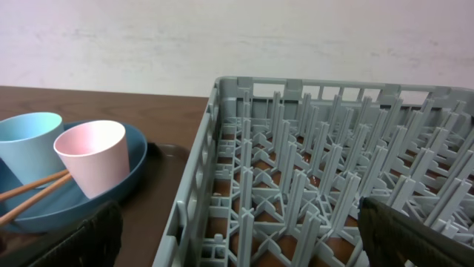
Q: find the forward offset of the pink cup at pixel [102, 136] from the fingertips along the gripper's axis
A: Approximately 20.7 centimetres.
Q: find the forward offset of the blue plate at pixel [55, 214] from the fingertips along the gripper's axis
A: Approximately 10.7 centimetres.
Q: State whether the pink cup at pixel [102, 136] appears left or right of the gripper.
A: Left.
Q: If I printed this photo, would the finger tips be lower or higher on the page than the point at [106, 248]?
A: Higher.
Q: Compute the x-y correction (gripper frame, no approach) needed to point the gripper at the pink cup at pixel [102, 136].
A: 17.3 centimetres left; 6.2 centimetres down.
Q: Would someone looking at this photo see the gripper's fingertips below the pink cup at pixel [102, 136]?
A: Yes.
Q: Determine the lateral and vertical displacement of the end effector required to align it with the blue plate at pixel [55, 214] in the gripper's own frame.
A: 17.8 centimetres left; 10.0 centimetres down.
